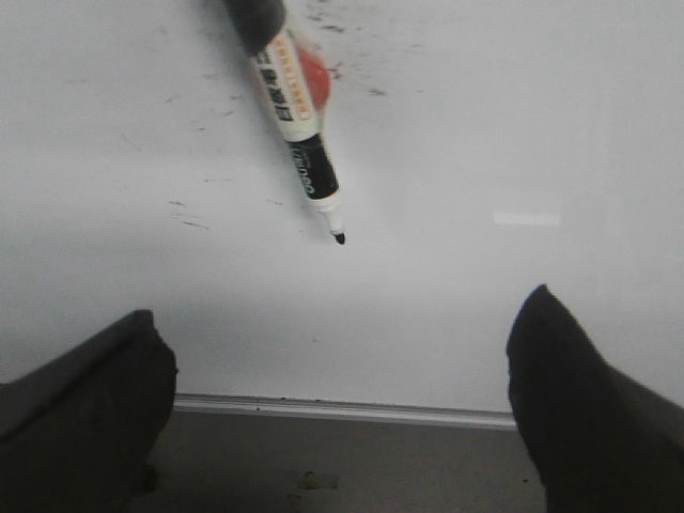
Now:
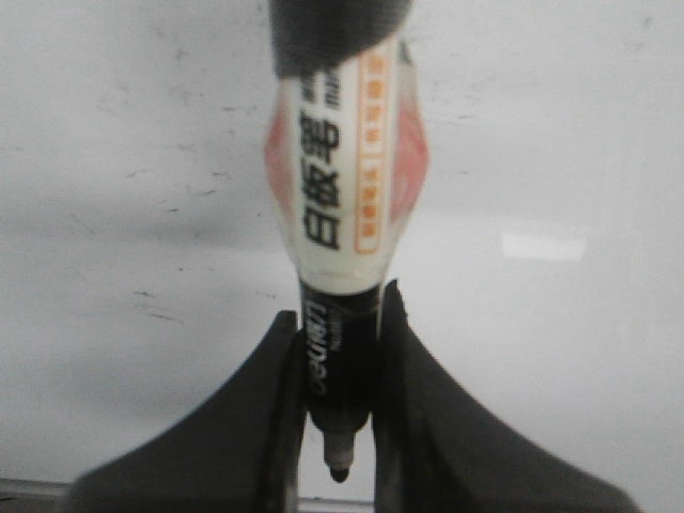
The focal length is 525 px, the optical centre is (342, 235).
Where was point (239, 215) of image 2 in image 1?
[251, 132]
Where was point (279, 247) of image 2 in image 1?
[282, 159]
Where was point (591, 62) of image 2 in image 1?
[506, 0]
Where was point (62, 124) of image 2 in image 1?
[118, 60]
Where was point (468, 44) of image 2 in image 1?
out of view
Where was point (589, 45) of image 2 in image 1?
out of view
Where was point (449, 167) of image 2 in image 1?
[409, 87]
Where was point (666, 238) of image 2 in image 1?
[578, 142]
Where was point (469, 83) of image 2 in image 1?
[419, 19]
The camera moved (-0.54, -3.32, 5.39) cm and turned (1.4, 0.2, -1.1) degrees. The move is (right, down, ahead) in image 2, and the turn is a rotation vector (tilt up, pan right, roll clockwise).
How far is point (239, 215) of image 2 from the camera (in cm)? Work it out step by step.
In image 1: (251, 132)
Lens distortion: small
Without the rotation = (251, 132) rotated by (-1.4, -0.2, 1.1) degrees = (251, 143)
Shift in y = 143 − 215 = -72 px
Pixels from centre = 143 − 235 = -92 px
Depth = (focal length × move down − pixels from centre × move ahead) / shift = (525 × (-3.32) − (-92) × 5.39) / (-72) = (-1743 − (-495.88)) / (-72) = -1247.12 / (-72) = 17.3 cm
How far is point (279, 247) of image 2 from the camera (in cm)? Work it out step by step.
In image 1: (282, 159)
Lens distortion: small
Without the rotation = (282, 159) rotated by (-1.4, -0.2, 1.1) degrees = (282, 171)
Shift in y = 171 − 247 = -76 px
Pixels from centre = 171 − 235 = -64 px
Depth = (focal length × move down − pixels from centre × move ahead) / shift = (525 × (-3.32) − (-64) × 5.39) / (-76) = (-1743 − (-344.96)) / (-76) = -1398.04 / (-76) = 18.4 cm
